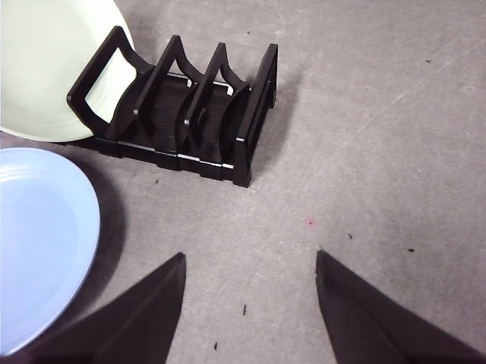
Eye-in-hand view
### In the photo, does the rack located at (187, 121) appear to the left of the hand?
Yes

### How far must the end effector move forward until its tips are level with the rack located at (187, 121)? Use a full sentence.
For the fingertips to be even with the rack located at (187, 121), the arm must advance 0.182 metres.

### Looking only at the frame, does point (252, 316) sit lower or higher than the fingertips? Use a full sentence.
Point (252, 316) is lower in the frame.

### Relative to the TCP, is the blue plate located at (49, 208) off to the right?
No

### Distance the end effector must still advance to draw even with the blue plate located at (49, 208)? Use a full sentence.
The fingertips would draw even with the blue plate located at (49, 208) after a forward move of 0.190 metres.

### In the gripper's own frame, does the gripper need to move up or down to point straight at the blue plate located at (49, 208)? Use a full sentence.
For pointing at the blue plate located at (49, 208), the required vertical shift in gripper coordinates is down.

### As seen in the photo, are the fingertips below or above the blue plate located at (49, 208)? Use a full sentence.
In the photo, the fingertips are below the blue plate located at (49, 208).

